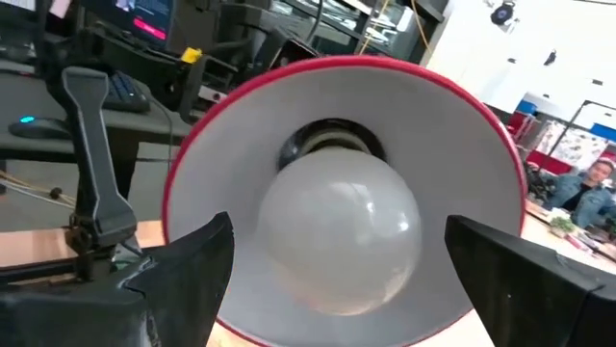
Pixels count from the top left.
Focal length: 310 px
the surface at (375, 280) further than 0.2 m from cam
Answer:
No
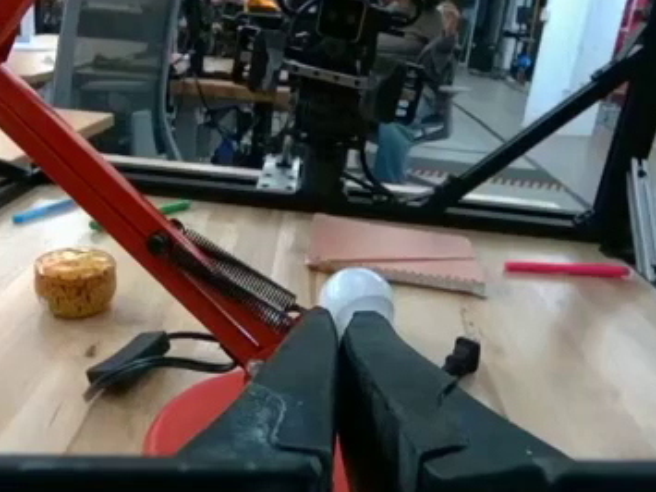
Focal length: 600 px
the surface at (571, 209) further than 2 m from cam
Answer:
No
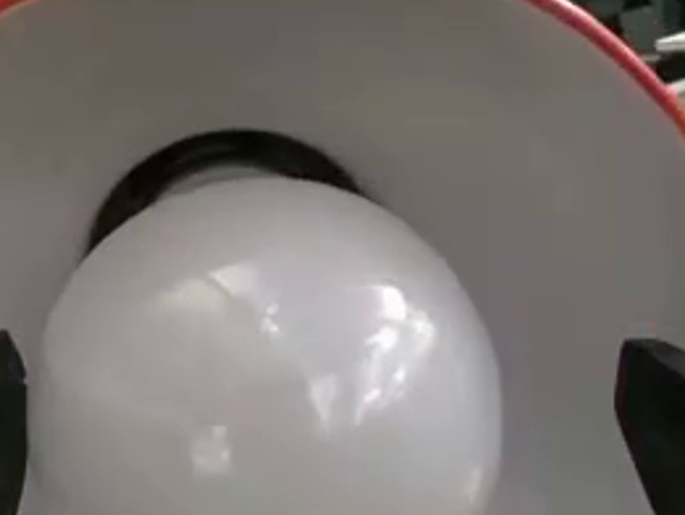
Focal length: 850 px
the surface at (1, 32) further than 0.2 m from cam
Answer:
No
